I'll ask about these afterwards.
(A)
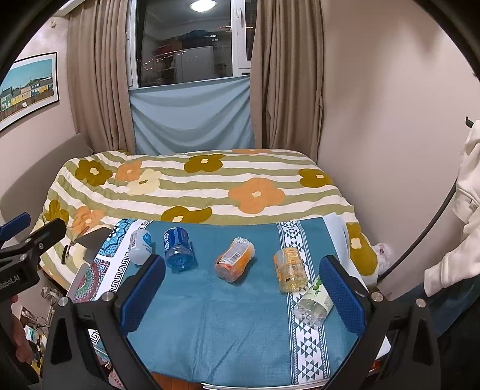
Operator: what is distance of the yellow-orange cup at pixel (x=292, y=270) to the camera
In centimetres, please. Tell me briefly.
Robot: About 33.1 cm from the camera.
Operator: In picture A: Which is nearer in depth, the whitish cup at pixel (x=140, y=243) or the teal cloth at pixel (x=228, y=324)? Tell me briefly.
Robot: The teal cloth is in front.
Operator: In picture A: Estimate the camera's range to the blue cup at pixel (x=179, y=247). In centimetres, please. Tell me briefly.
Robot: It's about 37.7 cm away.
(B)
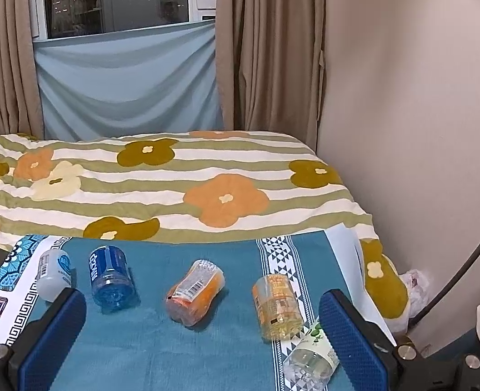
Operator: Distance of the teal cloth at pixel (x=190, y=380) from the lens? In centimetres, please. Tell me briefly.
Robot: Close to 29.7 cm.
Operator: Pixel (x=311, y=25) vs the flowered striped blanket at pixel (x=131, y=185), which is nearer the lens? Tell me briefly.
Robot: The flowered striped blanket at pixel (x=131, y=185) is in front.
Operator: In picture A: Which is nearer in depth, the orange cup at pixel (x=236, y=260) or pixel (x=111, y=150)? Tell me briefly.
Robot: The orange cup at pixel (x=236, y=260) is closer.
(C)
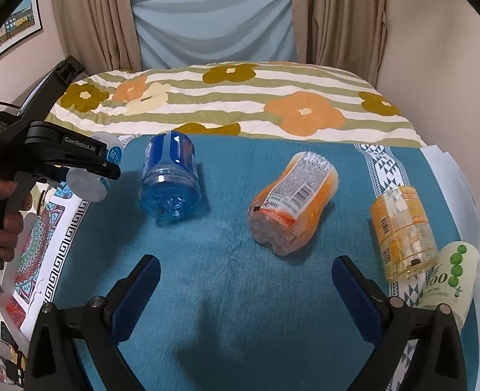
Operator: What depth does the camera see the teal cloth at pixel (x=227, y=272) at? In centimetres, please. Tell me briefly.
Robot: The teal cloth at pixel (x=227, y=272) sits about 18.1 cm away.
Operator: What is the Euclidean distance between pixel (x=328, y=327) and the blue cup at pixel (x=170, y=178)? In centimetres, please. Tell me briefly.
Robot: Roughly 19.4 cm in a straight line.
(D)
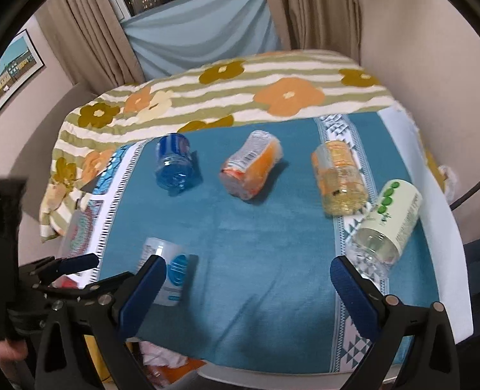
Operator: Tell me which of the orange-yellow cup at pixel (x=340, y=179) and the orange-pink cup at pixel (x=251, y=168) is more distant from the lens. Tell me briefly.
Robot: Probably the orange-pink cup.
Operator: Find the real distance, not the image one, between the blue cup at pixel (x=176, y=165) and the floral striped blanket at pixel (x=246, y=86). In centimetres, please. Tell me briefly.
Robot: That's roughly 68.8 cm.
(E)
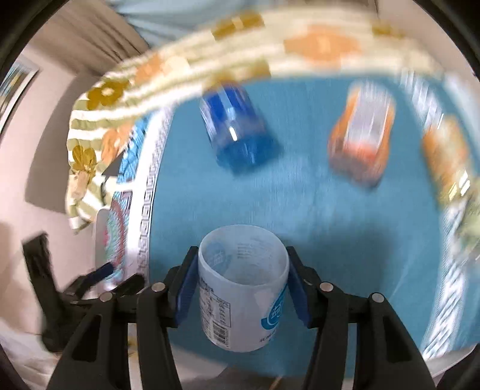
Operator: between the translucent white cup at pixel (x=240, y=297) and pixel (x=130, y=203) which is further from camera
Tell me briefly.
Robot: Pixel (x=130, y=203) is further away.
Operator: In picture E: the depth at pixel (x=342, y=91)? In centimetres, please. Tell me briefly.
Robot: I'd estimate 18.9 cm.
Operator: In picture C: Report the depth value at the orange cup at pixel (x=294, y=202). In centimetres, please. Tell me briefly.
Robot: 15.2 cm.
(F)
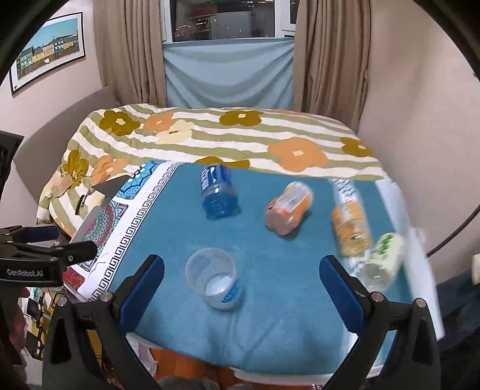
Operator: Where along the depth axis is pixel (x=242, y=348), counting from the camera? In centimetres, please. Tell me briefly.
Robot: Approximately 18.9 cm.
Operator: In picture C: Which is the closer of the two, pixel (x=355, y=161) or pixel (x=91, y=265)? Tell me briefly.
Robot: Looks like pixel (x=91, y=265).
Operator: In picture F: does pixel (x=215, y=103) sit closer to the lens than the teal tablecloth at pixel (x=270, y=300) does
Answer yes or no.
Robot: No.
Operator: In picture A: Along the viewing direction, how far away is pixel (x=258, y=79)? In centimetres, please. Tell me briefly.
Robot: Its depth is about 113.5 cm.
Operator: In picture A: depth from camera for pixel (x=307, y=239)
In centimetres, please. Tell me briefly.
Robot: Its depth is about 46.1 cm.
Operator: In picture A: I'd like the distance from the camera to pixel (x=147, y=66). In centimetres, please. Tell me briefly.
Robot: I'd say 111.7 cm.
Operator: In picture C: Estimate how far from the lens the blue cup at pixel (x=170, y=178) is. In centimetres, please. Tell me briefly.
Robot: The depth is 17.9 cm.
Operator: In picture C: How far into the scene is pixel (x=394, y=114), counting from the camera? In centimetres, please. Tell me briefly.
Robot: Around 60.2 cm.
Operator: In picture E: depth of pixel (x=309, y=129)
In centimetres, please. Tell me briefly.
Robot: Looks like 19.5 cm.
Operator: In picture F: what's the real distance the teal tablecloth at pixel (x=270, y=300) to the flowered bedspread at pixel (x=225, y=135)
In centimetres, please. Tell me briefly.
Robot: I get 86.0 cm.
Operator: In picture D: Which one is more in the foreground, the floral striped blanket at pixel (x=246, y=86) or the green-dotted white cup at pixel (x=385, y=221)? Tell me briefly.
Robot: The green-dotted white cup is the nearer one.
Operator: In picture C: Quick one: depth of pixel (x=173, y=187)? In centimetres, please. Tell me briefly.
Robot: Close to 18.3 cm.
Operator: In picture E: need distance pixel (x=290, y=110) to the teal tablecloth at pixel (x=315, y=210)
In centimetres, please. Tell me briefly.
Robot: About 13.3 cm, straight-line.
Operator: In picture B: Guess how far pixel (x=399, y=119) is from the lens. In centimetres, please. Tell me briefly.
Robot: Roughly 86.3 cm.
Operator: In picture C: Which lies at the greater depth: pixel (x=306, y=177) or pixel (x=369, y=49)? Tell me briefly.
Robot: Pixel (x=369, y=49) is the more distant one.
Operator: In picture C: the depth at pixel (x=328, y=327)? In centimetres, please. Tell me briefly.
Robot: That's 14.0 cm.
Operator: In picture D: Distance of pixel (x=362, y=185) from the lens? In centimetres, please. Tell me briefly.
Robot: It's 19.4 cm away.
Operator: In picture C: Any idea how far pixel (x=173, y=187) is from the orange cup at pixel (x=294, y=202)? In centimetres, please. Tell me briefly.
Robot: About 10.8 cm.
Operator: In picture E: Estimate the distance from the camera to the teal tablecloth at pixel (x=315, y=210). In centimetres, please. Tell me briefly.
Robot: Around 17.6 cm.
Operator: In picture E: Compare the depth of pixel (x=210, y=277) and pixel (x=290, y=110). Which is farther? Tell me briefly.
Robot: Probably pixel (x=290, y=110).
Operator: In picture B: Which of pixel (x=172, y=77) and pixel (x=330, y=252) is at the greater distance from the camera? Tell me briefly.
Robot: Pixel (x=172, y=77) lies farther out.
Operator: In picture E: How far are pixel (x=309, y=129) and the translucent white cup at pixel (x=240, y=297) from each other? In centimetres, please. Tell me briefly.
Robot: About 19.4 cm, straight-line.
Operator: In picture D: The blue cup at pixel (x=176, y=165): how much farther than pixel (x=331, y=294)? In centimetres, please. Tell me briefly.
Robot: Around 9.2 cm, I think.
